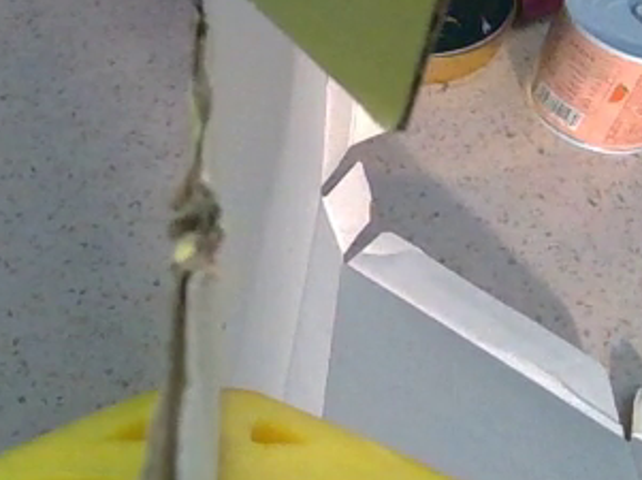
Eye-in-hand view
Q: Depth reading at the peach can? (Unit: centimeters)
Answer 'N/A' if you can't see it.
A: Approximately 41.0 cm.
